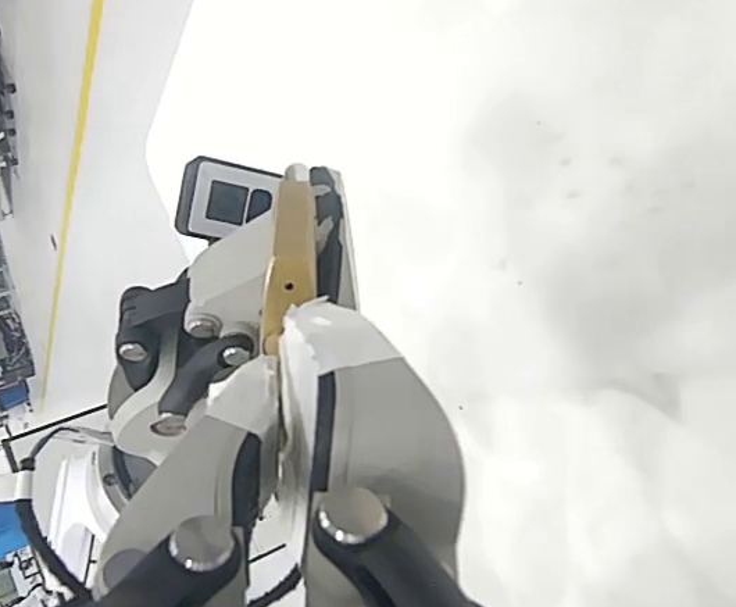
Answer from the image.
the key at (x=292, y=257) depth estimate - 15 centimeters
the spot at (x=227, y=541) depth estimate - 8 centimeters
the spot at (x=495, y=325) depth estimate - 43 centimeters
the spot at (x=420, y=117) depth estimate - 43 centimeters
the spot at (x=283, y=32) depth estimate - 51 centimeters
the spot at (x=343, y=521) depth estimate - 9 centimeters
